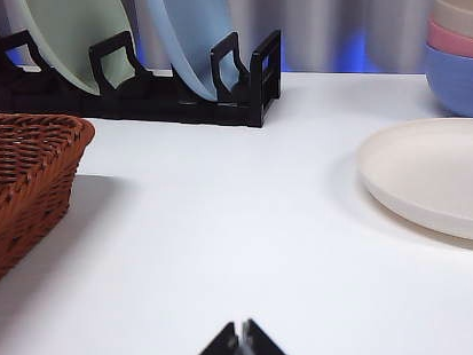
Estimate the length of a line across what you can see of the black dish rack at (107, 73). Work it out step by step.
Physical size: about 9.0 cm
Edge pixels: (107, 39), (107, 118)
Apparent size = 118 - 39 = 79 px
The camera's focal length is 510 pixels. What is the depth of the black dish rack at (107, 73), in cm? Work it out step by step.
Distance from the camera = focal length * physical size / apparent size = 510 * 9.0 / 79 = 58.1 cm
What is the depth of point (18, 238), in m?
0.33
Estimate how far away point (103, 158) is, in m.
0.50
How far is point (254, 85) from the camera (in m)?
0.54
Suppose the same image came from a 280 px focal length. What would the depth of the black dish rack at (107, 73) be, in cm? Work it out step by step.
Distance from the camera = focal length * physical size / apparent size = 280 * 9.0 / 79 = 31.9 cm
